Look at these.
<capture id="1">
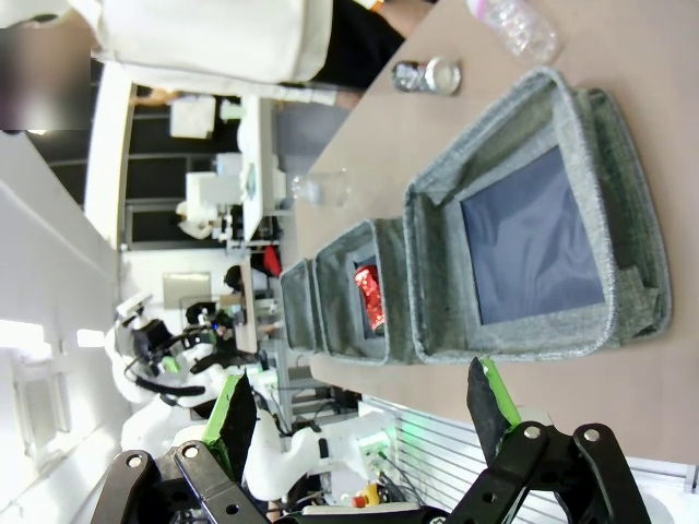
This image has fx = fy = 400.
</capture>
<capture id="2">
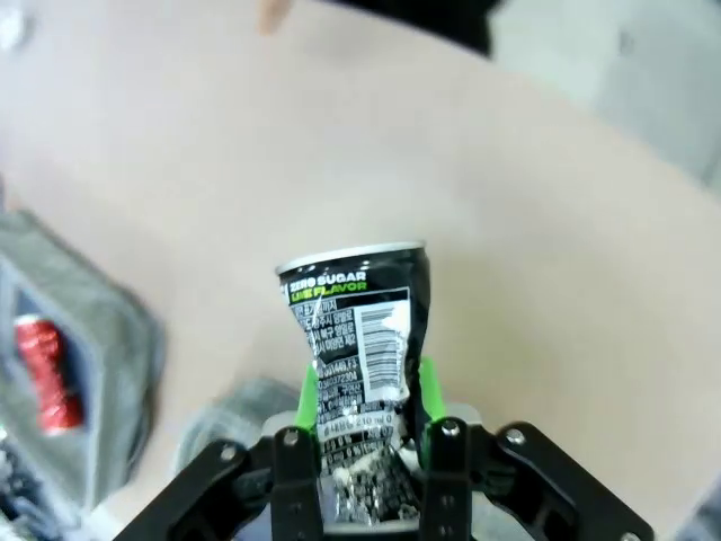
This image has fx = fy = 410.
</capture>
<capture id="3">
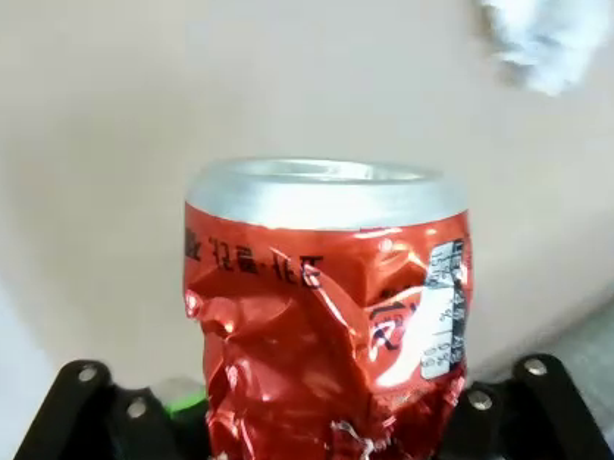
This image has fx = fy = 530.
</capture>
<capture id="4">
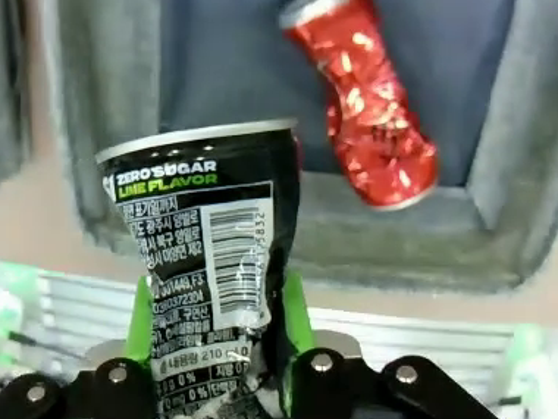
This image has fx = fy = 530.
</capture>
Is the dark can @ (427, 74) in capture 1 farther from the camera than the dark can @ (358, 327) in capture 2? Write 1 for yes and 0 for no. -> 1
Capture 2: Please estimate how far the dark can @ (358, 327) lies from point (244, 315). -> approx. 20.9 cm
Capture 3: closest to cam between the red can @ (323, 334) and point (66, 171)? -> the red can @ (323, 334)
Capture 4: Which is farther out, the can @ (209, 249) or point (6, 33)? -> point (6, 33)
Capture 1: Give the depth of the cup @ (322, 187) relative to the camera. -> approx. 91.5 cm
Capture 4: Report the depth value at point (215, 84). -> approx. 31.5 cm
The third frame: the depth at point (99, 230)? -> approx. 20.9 cm
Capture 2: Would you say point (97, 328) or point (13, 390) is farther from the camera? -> point (13, 390)
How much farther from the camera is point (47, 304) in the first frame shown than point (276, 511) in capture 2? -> 256.9 cm
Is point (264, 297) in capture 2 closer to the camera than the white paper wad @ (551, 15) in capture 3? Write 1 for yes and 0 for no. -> 0
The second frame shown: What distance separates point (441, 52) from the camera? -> approx. 24.2 cm
